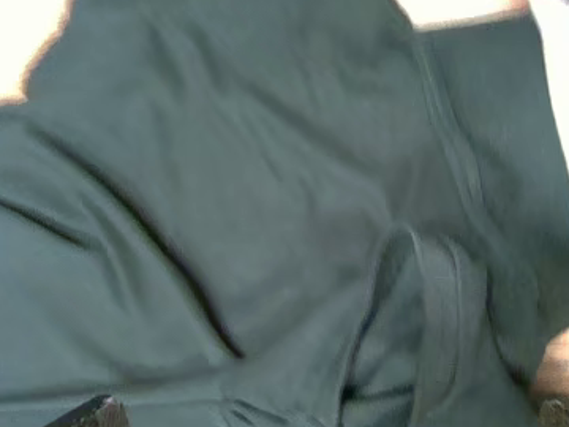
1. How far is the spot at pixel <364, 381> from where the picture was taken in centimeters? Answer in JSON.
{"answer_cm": 23.8}
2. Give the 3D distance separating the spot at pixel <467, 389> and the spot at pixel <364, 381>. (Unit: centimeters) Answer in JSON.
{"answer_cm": 4.8}
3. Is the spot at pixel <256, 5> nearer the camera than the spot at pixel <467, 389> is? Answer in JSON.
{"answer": false}
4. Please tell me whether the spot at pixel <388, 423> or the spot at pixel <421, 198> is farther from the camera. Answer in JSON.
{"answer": "spot at pixel <421, 198>"}
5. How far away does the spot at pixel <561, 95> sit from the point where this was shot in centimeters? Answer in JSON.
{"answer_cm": 24.7}
